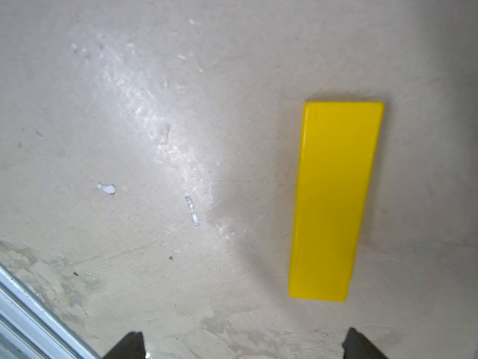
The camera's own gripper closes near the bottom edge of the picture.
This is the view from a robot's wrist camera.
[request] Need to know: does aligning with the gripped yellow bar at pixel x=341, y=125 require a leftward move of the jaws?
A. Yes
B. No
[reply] B
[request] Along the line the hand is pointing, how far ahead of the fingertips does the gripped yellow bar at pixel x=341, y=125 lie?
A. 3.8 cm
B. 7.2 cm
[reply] A
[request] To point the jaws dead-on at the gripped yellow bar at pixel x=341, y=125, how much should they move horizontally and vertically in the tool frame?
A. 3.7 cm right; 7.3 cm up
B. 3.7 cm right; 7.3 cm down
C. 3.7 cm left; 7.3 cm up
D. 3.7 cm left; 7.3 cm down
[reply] A
